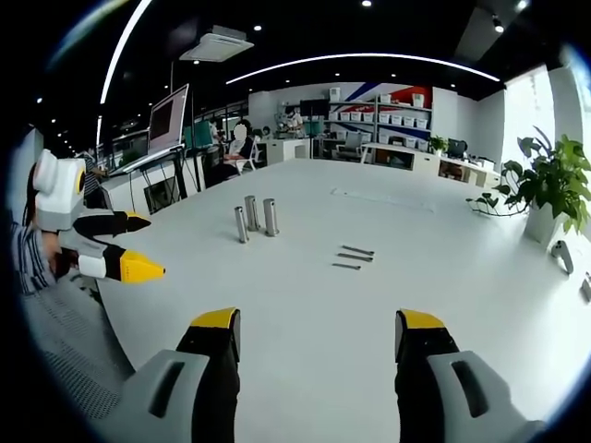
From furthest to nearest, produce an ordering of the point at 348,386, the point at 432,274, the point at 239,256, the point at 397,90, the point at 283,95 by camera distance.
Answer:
the point at 283,95 → the point at 397,90 → the point at 239,256 → the point at 432,274 → the point at 348,386

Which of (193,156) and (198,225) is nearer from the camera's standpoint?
(198,225)

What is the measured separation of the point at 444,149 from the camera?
2.38 metres

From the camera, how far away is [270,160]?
3522mm

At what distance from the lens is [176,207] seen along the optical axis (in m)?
0.49

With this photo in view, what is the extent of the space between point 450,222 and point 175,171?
3.398 ft

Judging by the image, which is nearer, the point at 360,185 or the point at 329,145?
the point at 360,185

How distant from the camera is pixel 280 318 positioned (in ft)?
0.62

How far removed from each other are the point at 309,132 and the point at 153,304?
4.25 metres

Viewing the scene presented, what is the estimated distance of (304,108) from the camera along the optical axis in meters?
3.60

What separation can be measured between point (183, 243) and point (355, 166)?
85.4 centimetres

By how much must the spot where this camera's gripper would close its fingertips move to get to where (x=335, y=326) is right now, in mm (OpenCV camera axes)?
(24, 41, 54)

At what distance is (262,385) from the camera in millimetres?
120

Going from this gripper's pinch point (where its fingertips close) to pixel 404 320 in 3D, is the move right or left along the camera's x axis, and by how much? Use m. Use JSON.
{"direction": "right", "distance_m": 0.047}

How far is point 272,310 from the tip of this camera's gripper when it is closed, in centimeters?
9.0

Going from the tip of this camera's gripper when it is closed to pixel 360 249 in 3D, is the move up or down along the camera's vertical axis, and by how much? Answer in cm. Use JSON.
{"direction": "up", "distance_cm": 2.3}

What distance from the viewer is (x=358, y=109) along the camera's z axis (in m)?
4.59

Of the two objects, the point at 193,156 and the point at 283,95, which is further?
the point at 283,95

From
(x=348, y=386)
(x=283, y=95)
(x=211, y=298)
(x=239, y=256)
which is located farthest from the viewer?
(x=283, y=95)

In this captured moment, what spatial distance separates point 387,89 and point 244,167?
454.3 cm

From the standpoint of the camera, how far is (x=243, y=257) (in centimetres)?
28.6

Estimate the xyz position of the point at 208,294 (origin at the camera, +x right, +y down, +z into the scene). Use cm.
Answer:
(-12.5, 8.7, 21.2)

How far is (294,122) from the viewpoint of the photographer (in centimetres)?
419.5

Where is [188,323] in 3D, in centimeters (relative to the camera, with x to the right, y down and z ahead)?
(-13.3, 10.9, 16.8)

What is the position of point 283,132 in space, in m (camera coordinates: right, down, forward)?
(-0.593, -2.323, 4.454)

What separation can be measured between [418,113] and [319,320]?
5.47 metres

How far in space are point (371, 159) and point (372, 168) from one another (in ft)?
12.56
